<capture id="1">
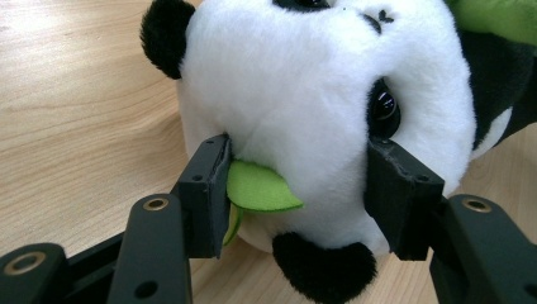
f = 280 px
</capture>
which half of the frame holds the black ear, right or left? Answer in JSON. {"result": "left"}
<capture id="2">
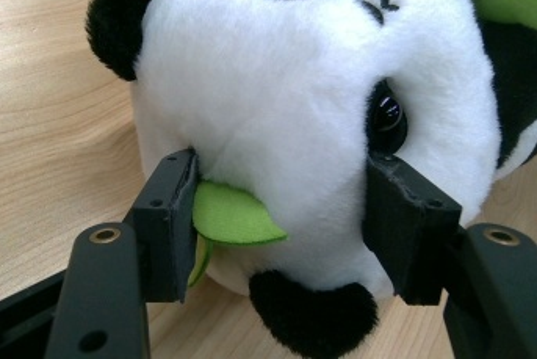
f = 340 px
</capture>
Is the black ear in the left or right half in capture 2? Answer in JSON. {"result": "left"}
